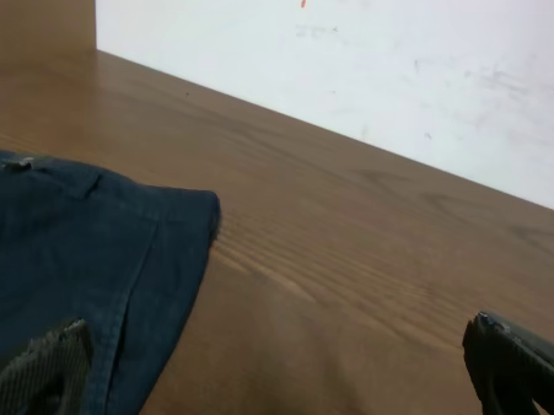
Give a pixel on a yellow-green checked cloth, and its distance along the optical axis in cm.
not in the image
